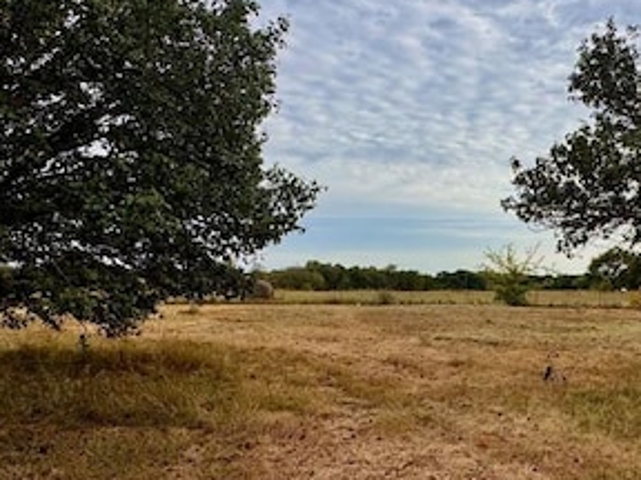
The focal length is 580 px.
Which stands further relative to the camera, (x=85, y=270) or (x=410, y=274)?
(x=410, y=274)

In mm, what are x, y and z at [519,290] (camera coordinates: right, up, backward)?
(14112, -3541, -38201)

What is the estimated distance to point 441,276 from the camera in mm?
60298

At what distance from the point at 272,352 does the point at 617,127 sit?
8.90 meters

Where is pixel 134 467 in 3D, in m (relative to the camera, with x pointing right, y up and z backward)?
(-1.79, -2.39, -6.48)

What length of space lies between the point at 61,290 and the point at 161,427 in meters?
2.10

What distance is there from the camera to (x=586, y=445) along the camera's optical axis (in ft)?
20.1

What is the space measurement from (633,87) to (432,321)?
16386 mm

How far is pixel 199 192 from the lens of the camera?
8845 millimetres

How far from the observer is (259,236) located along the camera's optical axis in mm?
10167

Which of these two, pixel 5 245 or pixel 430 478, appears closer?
pixel 430 478

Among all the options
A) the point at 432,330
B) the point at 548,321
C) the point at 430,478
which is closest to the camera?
the point at 430,478

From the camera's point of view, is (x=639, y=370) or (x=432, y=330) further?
(x=432, y=330)

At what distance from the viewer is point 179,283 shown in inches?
404

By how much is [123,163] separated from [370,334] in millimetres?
11945

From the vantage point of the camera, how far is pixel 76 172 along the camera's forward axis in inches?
366

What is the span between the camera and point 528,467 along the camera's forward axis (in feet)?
18.4

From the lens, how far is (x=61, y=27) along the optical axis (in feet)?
29.2

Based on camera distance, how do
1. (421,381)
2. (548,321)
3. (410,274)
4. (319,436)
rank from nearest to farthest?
(319,436) < (421,381) < (548,321) < (410,274)

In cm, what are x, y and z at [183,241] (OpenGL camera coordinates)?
(-188, -8, -967)

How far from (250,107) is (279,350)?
21.7ft

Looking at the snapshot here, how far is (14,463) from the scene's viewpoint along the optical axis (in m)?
6.83

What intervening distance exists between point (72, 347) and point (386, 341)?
7777 millimetres
